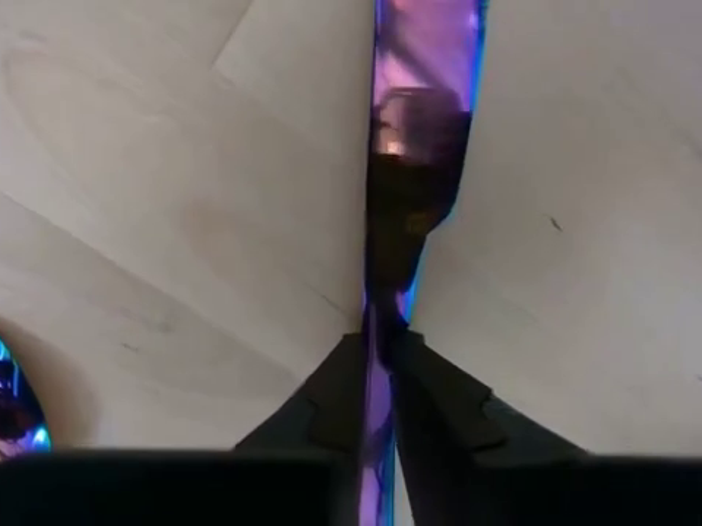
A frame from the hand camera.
Which way and how far, on each of its three axes, should the hand travel to reach the purple knife at 424,88? (in millimetres)
right by 6 millimeters; up by 56 millimeters; back by 9 millimeters
